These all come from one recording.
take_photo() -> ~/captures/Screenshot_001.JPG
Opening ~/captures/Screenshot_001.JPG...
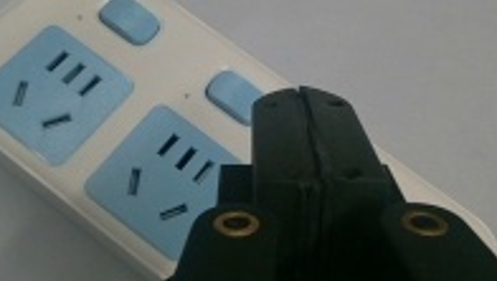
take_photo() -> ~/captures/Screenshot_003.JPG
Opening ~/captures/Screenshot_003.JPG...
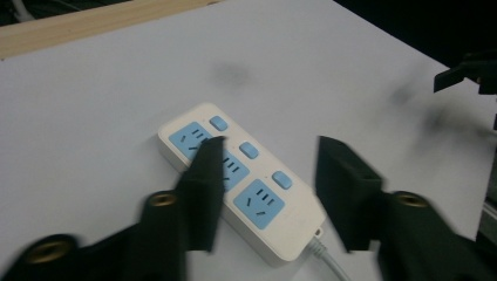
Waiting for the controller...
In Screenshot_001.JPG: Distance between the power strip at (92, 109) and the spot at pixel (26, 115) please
18 mm.

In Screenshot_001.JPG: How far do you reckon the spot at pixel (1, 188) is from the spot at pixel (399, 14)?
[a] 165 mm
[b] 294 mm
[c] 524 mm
a

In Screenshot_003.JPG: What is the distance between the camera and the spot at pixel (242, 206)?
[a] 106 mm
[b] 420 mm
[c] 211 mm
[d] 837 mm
c

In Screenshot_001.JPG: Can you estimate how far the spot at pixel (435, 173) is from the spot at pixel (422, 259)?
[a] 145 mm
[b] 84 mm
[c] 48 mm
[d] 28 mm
a

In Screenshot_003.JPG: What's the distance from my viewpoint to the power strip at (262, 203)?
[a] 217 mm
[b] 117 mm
a

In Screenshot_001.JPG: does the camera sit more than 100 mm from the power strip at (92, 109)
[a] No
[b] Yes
b

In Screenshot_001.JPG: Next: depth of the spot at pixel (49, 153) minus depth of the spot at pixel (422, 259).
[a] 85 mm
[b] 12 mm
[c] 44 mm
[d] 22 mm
a

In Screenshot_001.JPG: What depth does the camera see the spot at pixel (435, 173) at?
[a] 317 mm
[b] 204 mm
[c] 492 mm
b

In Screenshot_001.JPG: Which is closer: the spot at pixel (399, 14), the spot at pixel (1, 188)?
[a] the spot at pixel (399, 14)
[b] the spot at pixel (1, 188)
b

